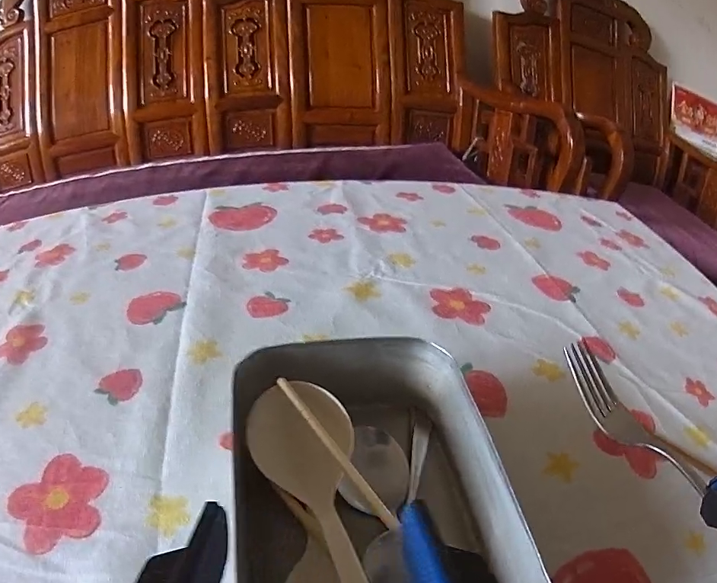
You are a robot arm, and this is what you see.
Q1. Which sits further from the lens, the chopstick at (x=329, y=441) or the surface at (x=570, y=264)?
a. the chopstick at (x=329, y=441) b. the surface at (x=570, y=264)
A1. b

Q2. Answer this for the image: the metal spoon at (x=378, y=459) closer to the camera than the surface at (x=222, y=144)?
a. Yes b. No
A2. a

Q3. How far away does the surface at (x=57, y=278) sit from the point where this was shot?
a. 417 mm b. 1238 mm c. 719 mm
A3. a

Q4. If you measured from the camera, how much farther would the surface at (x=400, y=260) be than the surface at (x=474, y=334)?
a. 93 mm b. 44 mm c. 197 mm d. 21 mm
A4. a

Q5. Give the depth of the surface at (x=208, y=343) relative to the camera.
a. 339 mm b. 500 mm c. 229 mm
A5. a

